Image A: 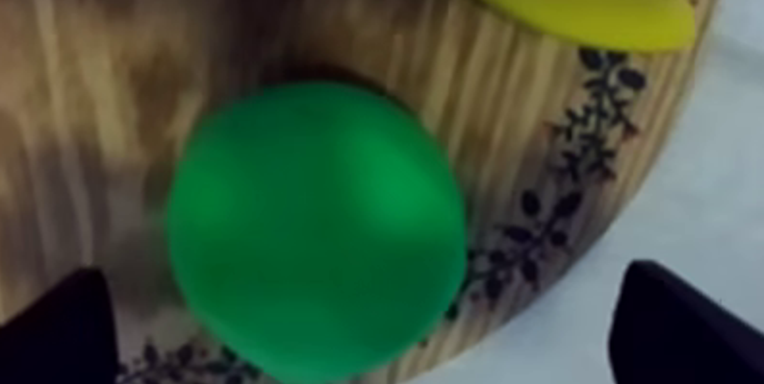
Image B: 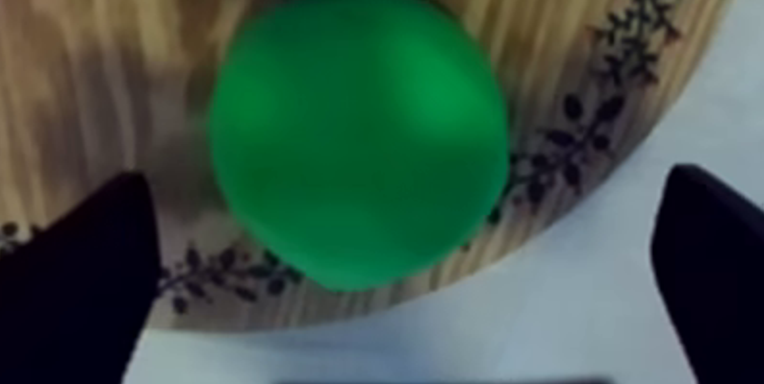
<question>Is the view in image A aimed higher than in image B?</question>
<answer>yes</answer>
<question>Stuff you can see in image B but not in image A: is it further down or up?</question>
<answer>down</answer>
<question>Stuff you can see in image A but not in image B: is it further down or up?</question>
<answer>up</answer>
